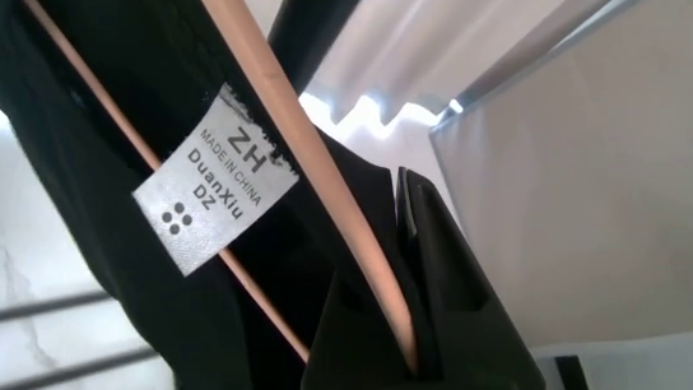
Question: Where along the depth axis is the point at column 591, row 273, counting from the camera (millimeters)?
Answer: 1092 millimeters

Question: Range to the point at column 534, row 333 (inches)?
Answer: 49.0 inches

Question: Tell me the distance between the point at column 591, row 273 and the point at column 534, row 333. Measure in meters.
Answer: 0.276 meters

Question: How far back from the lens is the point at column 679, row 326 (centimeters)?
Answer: 93.3 centimeters

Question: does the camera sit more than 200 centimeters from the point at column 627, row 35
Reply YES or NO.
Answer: NO

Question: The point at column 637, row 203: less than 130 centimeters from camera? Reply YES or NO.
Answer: YES

